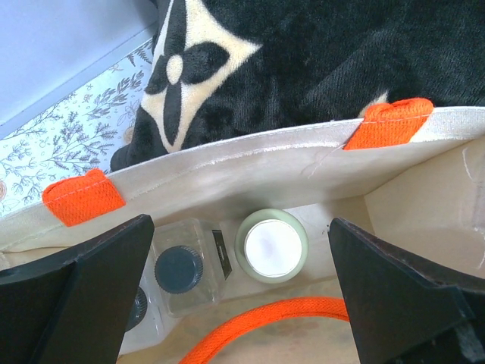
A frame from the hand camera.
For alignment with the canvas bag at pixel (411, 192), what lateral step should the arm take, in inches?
6 inches to the right.
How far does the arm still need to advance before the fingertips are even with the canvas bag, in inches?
4 inches.
